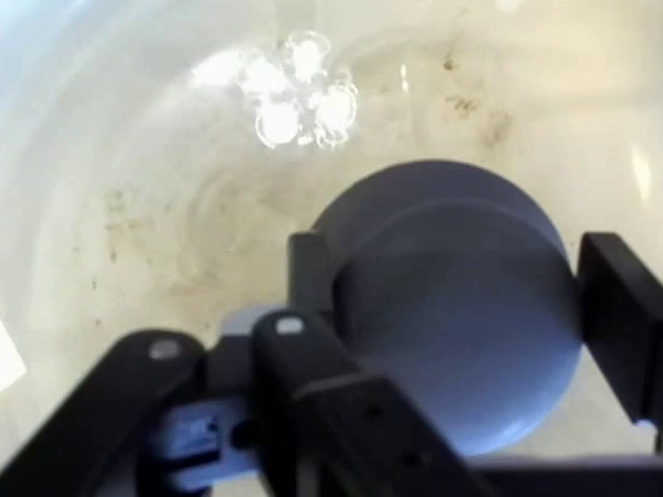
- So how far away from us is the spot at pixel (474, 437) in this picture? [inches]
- Looks like 6.4 in.
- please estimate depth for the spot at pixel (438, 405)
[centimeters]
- Roughly 16.2 cm.
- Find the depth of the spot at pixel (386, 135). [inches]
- Around 9.4 in.
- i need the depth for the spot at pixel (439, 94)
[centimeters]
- About 24.0 cm from the camera.
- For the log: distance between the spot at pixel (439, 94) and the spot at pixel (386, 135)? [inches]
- 0.8 in or so.
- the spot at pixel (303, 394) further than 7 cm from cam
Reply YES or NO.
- YES
